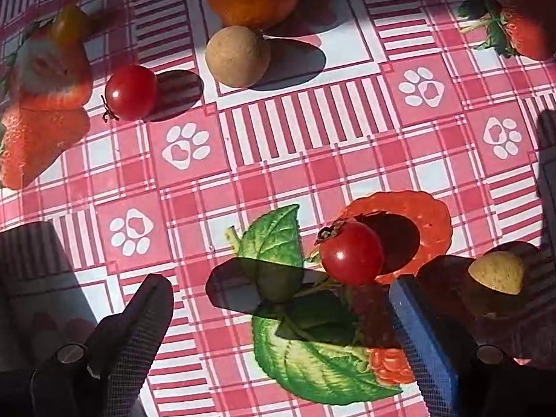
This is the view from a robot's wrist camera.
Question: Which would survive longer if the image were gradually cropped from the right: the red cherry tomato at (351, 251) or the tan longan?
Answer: the red cherry tomato

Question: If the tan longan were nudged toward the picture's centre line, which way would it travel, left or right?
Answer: left

